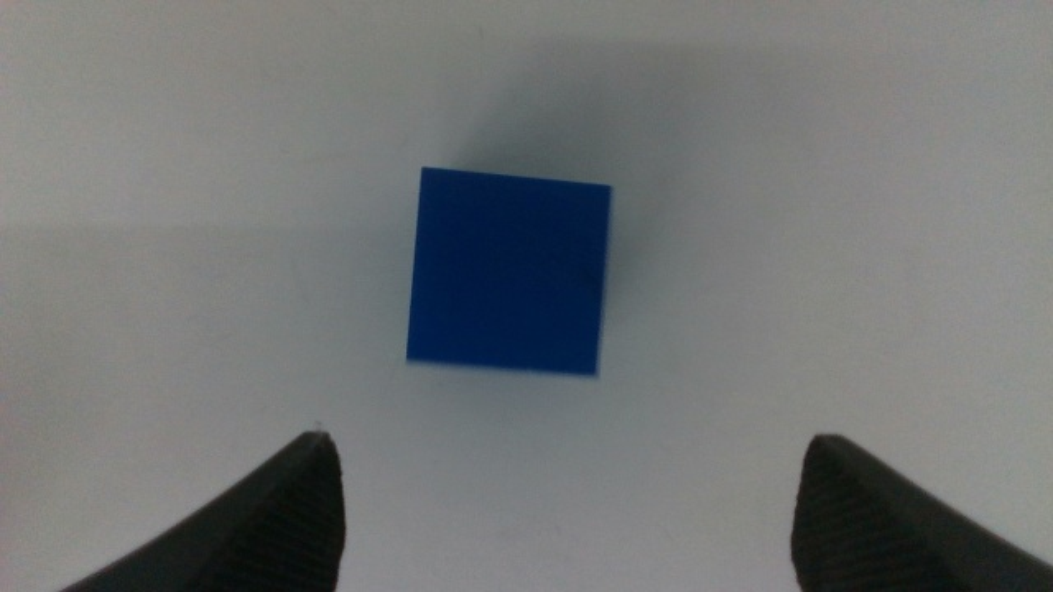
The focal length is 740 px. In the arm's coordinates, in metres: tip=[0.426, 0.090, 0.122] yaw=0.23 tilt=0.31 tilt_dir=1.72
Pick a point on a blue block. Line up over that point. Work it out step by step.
Blue block: at (510, 260)
Spot straight below the gripper: (537, 376)
Offset right in the picture ≈ -0.010 m
Offset up in the picture ≈ 0.037 m
Picture right, in the arm's axes = (cos(yaw), sin(yaw)) = (cos(0.23), sin(0.23)) = (0.974, 0.228)
Picture up, in the arm's axes = (-sin(yaw), cos(yaw)) = (-0.228, 0.974)
Move = offset right · picture right + offset up · picture up = -0.010 · (0.974, 0.228) + 0.037 · (-0.228, 0.974) = (-0.018, 0.034) m
Target = tip + move = (0.426, 0.090) + (-0.018, 0.034) = (0.408, 0.124) m
Length of the move = √((-0.018)² + 0.034²) = 0.038 m
Already lined up (within 0.02 m)? 0.038 ≥ 0.02, so no
